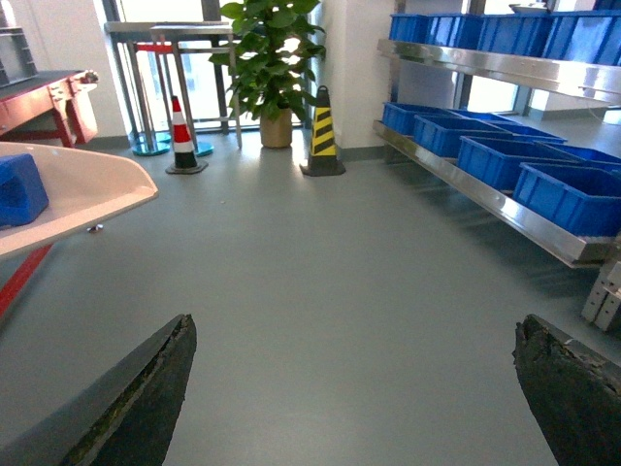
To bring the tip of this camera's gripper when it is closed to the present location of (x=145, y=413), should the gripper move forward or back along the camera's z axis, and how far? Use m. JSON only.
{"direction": "back", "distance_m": 0.025}

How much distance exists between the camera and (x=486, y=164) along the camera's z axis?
180.8 centimetres

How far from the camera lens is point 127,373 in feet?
0.248

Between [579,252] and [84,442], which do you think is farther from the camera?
[579,252]

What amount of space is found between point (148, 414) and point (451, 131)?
87.44 inches

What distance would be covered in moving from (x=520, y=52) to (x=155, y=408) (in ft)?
6.069

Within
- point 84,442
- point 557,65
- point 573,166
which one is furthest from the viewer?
point 573,166

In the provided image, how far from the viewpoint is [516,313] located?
157.2 centimetres

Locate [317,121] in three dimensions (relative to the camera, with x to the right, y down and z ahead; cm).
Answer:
(0.8, -84.7, 274.9)

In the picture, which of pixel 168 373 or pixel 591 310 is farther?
pixel 591 310

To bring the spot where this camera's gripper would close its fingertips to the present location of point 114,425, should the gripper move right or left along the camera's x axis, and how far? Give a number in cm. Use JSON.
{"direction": "left", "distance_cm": 4.4}

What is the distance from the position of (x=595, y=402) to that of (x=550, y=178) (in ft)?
5.458

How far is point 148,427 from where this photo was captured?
78 millimetres

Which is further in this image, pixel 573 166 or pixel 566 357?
pixel 573 166

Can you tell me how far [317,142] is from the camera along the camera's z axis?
280.2cm

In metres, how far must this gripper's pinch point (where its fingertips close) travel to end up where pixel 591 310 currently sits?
1.750

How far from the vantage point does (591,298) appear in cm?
147.3

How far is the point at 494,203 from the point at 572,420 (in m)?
1.822

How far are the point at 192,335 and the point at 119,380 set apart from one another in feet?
0.095

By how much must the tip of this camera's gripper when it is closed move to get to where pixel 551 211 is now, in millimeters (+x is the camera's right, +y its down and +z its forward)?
(887, -139, 1375)

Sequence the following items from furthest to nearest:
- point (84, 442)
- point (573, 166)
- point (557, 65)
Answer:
point (573, 166) > point (557, 65) > point (84, 442)

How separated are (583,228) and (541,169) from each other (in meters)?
0.373

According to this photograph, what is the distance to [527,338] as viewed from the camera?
0.092m

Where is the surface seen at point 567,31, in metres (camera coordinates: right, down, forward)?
(0.857, -0.719, 1.324)

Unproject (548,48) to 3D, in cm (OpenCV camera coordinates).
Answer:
(83.7, -69.9, 139.5)

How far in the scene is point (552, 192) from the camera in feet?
4.814

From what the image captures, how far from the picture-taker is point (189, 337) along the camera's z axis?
9.6cm
